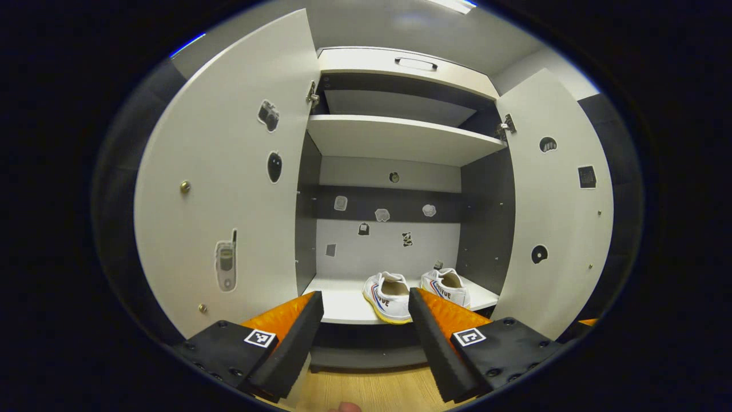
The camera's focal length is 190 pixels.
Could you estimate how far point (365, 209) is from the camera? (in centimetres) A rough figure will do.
about 58 centimetres
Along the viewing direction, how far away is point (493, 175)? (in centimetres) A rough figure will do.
about 41 centimetres
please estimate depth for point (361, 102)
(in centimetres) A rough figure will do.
about 49 centimetres
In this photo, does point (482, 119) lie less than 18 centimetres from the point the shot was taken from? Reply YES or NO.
NO
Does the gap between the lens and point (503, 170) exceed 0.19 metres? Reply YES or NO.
YES
